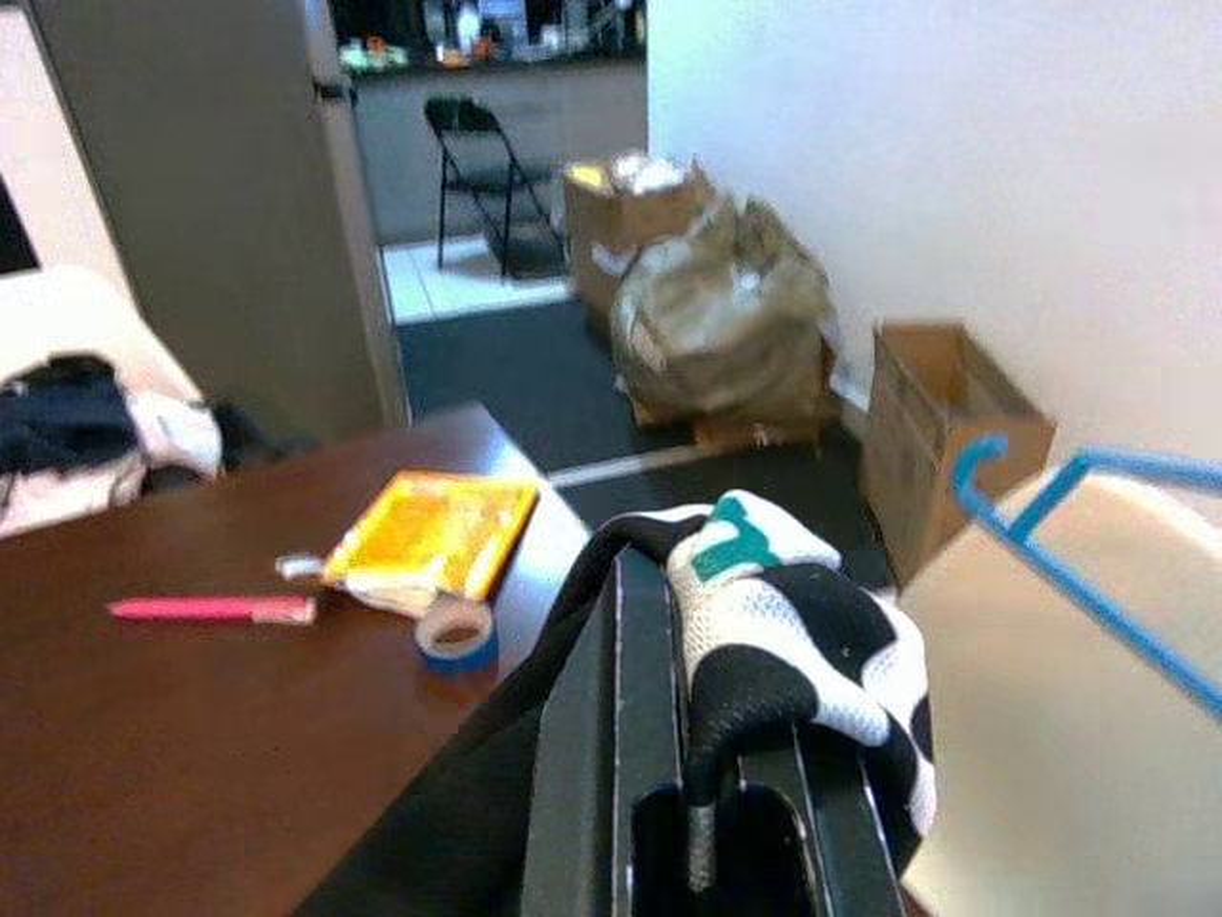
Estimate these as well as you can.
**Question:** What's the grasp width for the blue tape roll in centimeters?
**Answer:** 4.6

